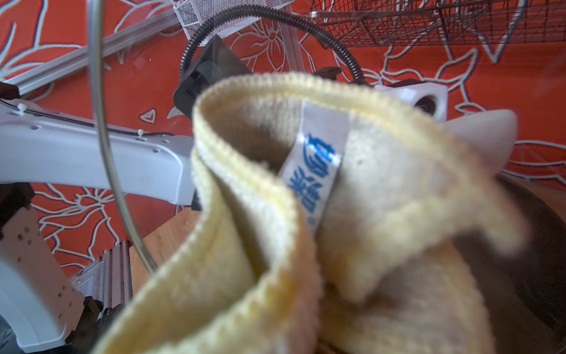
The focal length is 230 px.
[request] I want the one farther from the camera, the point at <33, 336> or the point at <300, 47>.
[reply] The point at <300, 47>
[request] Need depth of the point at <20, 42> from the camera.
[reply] 392 millimeters
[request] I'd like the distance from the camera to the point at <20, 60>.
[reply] 400 millimeters
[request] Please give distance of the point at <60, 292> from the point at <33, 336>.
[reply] 48 millimeters
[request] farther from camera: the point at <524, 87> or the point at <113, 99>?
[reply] The point at <113, 99>
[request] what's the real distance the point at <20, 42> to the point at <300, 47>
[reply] 693 millimeters
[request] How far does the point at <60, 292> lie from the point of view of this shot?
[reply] 286 millimeters
